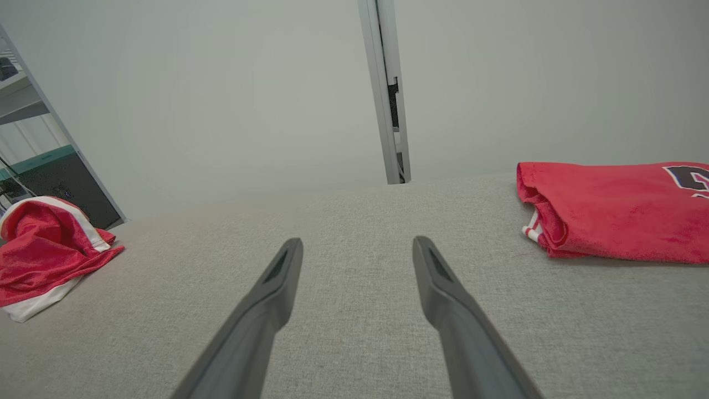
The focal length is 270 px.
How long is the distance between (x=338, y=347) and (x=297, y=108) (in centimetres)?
63.1

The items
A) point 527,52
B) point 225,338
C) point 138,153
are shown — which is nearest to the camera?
point 225,338

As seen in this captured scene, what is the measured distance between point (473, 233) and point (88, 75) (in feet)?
3.44

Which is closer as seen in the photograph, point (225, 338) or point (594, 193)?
point (225, 338)

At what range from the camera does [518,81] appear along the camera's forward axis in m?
0.58

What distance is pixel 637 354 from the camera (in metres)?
0.16

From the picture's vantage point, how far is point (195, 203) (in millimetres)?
895

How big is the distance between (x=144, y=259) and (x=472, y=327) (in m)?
0.46

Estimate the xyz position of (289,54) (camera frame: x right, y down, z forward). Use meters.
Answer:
(-0.148, -0.386, 0.629)

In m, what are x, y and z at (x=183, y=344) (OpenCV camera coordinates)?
(-0.149, 0.108, 0.236)

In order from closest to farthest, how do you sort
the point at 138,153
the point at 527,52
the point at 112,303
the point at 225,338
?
the point at 225,338
the point at 112,303
the point at 527,52
the point at 138,153

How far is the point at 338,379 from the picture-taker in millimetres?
185

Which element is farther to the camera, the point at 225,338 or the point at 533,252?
the point at 533,252

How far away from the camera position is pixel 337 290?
9.83 inches

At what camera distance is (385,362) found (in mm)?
187

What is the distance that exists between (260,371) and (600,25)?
2.569ft

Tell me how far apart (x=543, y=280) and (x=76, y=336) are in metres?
0.45

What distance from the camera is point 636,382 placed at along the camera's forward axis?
14.8 cm

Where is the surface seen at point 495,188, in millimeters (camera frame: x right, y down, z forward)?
(195, -46, 374)

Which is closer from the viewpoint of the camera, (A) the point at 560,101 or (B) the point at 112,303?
(B) the point at 112,303

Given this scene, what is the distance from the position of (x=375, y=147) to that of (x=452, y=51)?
26.8 centimetres

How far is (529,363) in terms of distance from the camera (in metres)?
0.17

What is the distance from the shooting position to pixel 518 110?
61.0cm
